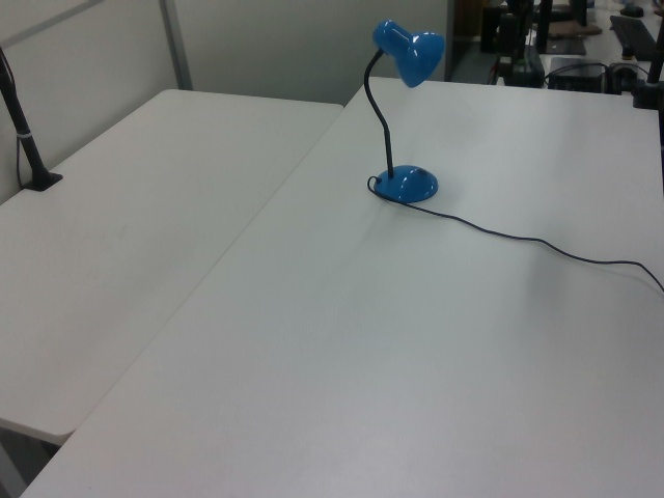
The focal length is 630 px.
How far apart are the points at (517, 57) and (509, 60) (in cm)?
9.7
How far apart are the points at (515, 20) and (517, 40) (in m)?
0.05
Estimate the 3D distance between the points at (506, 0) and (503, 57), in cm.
8.4
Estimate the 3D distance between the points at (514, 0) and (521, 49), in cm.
12.9
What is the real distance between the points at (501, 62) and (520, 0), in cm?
9.5
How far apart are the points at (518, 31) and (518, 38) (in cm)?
1.2
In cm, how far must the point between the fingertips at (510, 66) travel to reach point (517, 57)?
4.3
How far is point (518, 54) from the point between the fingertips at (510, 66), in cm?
4.4
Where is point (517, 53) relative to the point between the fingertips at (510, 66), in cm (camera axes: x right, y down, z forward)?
1.8, -3.1, 2.6
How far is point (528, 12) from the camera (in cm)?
101.3
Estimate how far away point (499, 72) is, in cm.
102.1
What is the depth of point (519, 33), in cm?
99.4
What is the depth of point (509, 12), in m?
0.98
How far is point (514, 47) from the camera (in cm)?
99.4
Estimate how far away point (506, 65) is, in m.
1.01
